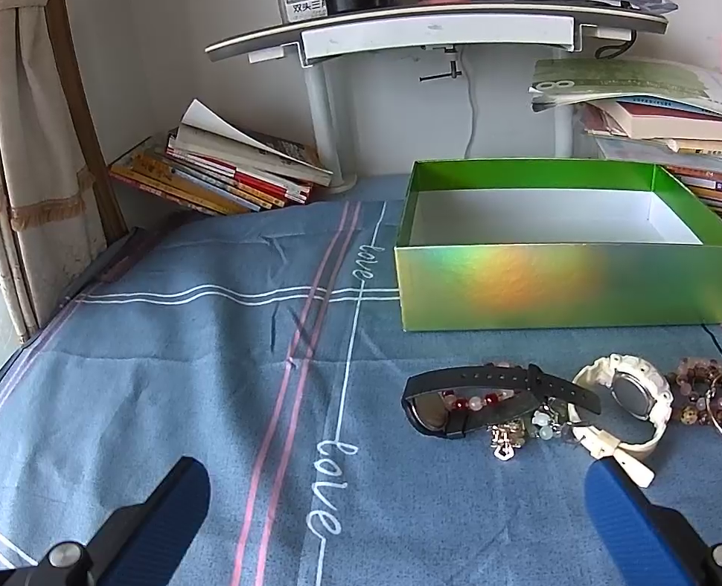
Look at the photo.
camera to the spot at pixel (x=537, y=261) distance pls
Round it. -> 29 centimetres or so.
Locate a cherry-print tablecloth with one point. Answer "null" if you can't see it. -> null
Estimate depth: the spot at pixel (x=665, y=554). Round it. -> Close to 6 centimetres.
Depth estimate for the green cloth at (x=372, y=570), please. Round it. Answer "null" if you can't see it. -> null
